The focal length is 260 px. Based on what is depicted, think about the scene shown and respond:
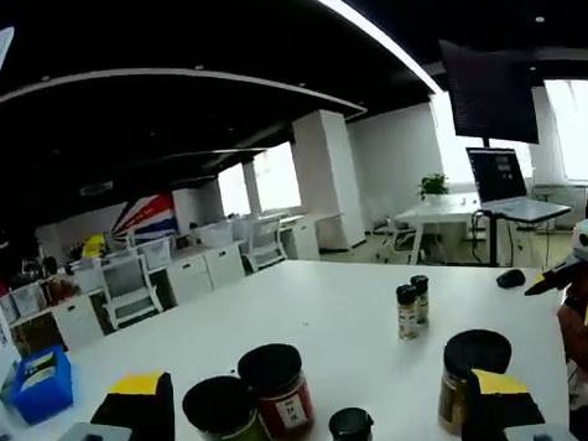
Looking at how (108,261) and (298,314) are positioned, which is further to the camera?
(108,261)

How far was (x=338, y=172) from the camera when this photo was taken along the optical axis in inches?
175.04

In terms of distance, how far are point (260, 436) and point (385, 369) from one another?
10.17 inches

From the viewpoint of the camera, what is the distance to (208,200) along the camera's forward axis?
7.194 meters

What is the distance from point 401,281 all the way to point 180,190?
703.3cm

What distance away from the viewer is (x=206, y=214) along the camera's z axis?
6844 millimetres

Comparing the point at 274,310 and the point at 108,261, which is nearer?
the point at 274,310

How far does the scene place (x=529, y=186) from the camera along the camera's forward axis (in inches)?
119.06

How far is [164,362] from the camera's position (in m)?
0.530

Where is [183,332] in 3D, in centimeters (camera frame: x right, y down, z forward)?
(-34.6, 33.0, 70.0)

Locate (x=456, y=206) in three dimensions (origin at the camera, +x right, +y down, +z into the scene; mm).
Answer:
(1582, -180, 2227)

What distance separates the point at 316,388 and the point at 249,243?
2.469 meters

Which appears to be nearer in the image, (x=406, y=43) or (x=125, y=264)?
(x=125, y=264)

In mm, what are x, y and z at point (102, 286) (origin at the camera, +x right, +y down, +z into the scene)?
(-1605, 481, 1689)

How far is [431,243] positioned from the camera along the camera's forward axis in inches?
88.23

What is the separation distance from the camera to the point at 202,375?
0.463 metres

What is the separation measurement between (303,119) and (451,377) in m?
4.851

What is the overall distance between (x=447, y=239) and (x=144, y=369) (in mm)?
2894

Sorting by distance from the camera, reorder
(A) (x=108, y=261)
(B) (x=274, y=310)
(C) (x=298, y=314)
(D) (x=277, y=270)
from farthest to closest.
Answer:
(A) (x=108, y=261)
(D) (x=277, y=270)
(B) (x=274, y=310)
(C) (x=298, y=314)

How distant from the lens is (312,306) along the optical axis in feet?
2.405

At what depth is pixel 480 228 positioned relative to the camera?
357.4 centimetres

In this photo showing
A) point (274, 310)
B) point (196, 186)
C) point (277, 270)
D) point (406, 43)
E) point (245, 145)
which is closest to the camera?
point (274, 310)

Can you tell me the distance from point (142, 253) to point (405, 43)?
3779mm
